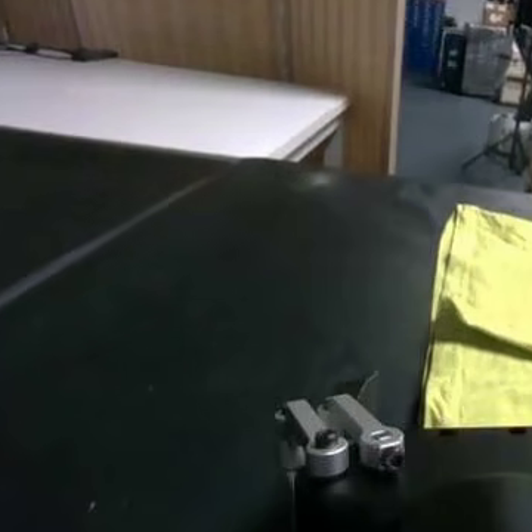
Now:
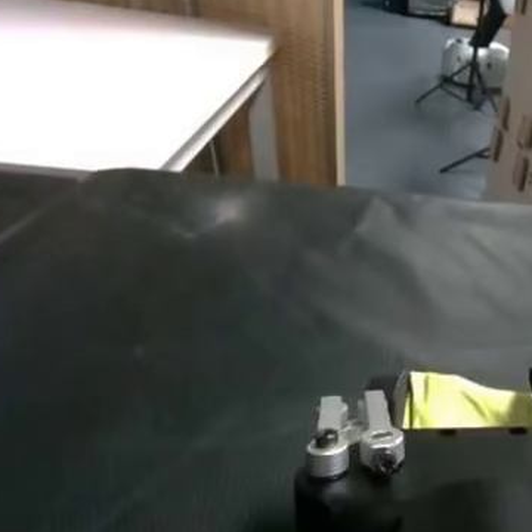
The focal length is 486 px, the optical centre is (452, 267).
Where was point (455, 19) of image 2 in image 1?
[503, 99]
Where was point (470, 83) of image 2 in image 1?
[512, 152]
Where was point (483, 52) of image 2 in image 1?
[525, 125]
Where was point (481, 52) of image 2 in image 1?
[523, 125]
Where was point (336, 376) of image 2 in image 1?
[378, 247]
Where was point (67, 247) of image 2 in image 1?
[234, 189]
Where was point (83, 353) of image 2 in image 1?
[250, 226]
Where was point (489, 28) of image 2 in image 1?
[531, 105]
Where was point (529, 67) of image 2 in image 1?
out of view
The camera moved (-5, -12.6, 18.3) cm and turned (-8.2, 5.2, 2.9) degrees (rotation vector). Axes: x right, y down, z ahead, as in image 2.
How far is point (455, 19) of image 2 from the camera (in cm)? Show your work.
Match in image 1: (503, 99)
Lens distortion: small
Corrected for the turn = (503, 99) rotated by (8.2, -5.2, -2.9) degrees = (450, 16)
Parallax in x = 450 - 455 = -5 px, too small to triangulate
Depth by eye ≈ 531.7 cm
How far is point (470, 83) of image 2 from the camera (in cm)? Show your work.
Match in image 1: (512, 152)
Lens distortion: small
Corrected for the turn = (512, 152) rotated by (8.2, -5.2, -2.9) degrees = (461, 75)
Parallax in x = 461 - 470 = -9 px, too small to triangulate
Depth by eye ≈ 331.4 cm
